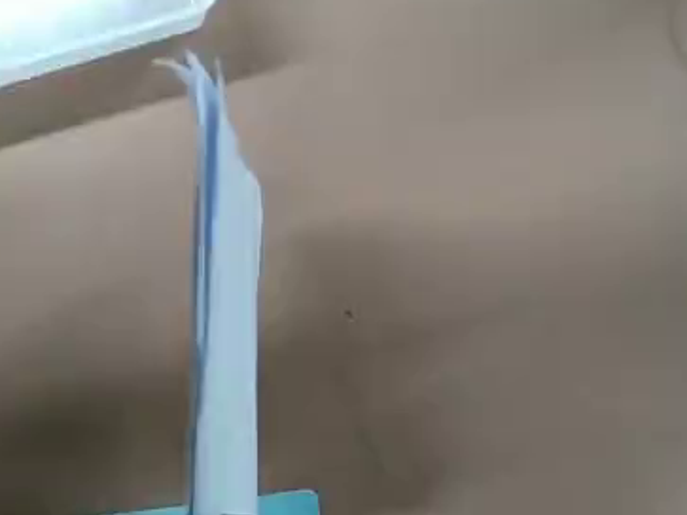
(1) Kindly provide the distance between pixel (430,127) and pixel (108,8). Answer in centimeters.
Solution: 22.6 centimeters.
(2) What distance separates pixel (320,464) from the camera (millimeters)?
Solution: 536 millimeters.
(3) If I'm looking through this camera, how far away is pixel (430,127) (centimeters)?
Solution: 51.5 centimeters.
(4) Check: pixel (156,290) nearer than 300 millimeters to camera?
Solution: No.
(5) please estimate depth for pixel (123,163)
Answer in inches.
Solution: 19.2 inches.
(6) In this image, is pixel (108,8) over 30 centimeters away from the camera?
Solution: Yes.
